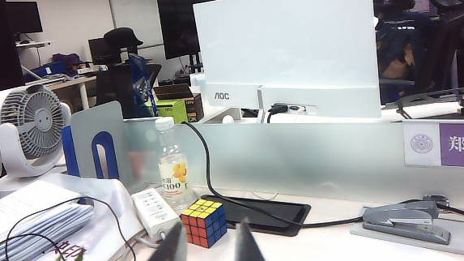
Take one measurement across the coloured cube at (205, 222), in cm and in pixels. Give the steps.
Real span ≈ 8.6 cm
Edge pixels: (198, 199), (213, 244)
Span in pixels = √((213 - 198)² + (244 - 199)²) = 47 px
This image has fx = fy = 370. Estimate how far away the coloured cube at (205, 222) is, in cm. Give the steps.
Distance from the camera = focal length × real span / span in pixels = 370 × 8.6 / 47 = 67.7 cm
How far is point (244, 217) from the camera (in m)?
0.74
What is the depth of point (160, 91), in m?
1.21
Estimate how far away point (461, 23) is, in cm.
143.5
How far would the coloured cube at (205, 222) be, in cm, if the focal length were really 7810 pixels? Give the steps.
Distance from the camera = focal length × real span / span in pixels = 7810 × 8.6 / 47 = 1429.1 cm
